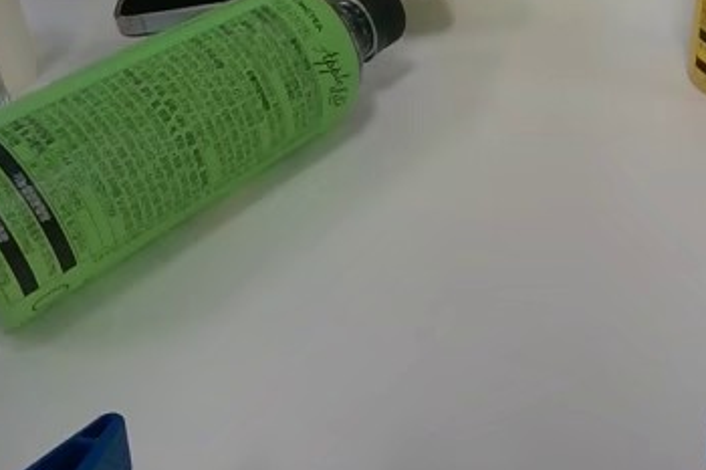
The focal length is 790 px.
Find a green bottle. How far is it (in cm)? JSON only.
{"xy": [39, 200], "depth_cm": 23.3}
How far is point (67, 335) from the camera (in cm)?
25.5
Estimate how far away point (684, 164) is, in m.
0.298
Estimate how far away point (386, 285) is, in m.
0.260
